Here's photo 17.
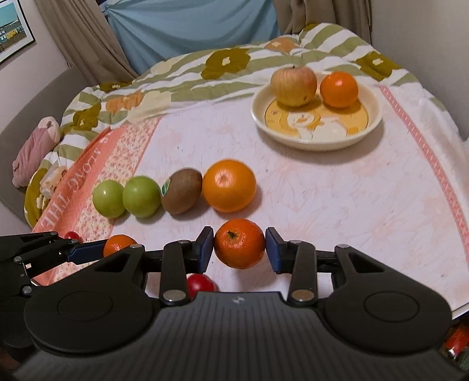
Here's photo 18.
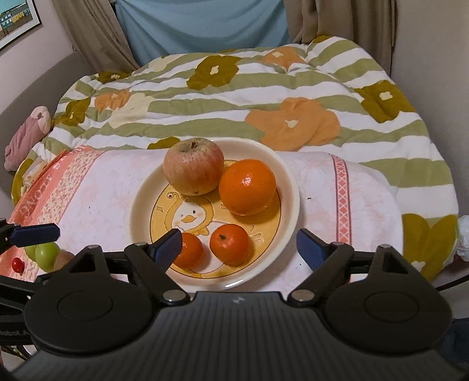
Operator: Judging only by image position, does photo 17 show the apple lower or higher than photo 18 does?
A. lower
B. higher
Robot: B
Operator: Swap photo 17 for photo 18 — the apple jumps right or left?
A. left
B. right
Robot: A
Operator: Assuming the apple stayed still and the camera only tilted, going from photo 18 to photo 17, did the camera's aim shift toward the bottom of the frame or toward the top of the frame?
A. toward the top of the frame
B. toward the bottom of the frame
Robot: B
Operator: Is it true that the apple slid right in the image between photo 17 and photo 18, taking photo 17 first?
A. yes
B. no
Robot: B
